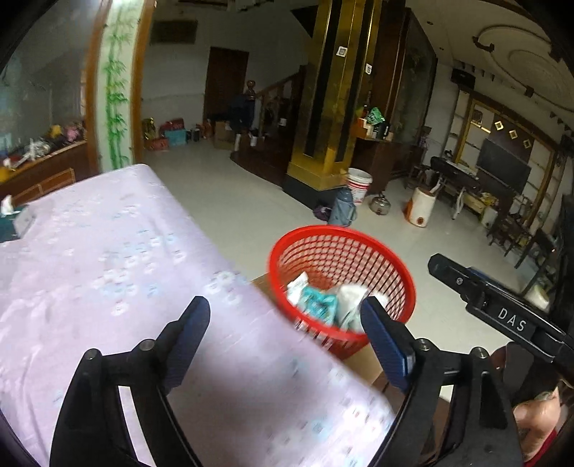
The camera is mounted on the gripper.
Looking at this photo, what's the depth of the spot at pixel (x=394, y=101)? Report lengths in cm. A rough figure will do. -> 219 cm
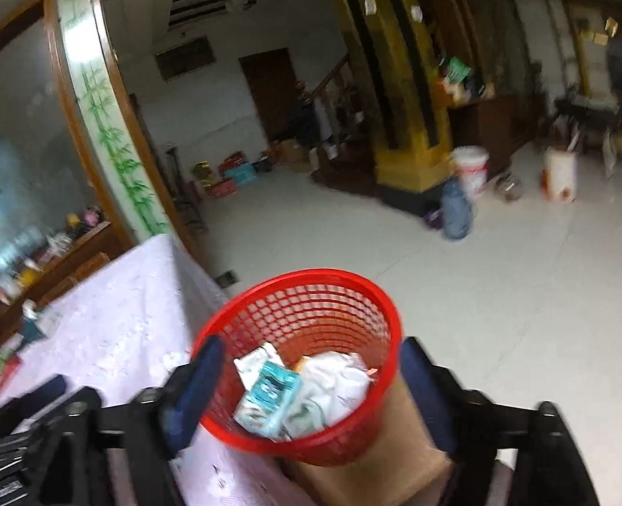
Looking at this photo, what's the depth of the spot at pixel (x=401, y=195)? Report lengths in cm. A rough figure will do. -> 198 cm
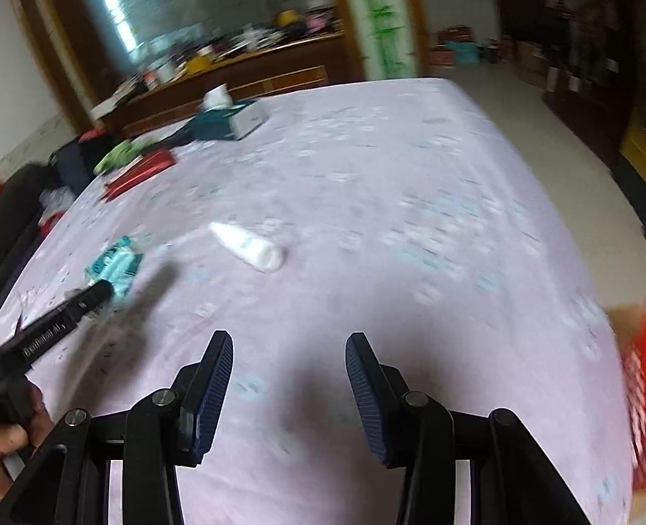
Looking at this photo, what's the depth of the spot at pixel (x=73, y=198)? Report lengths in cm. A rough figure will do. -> 102 cm
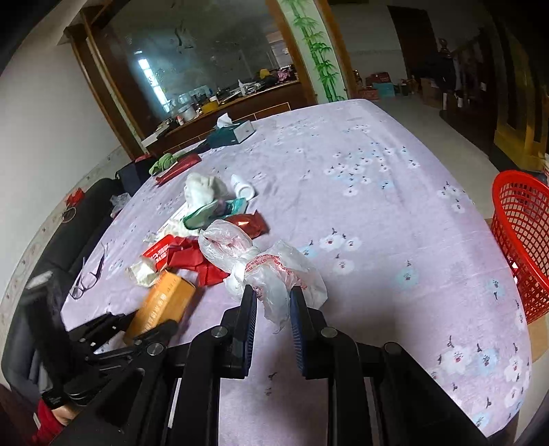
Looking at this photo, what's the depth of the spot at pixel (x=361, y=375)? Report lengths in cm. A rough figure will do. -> 5 cm
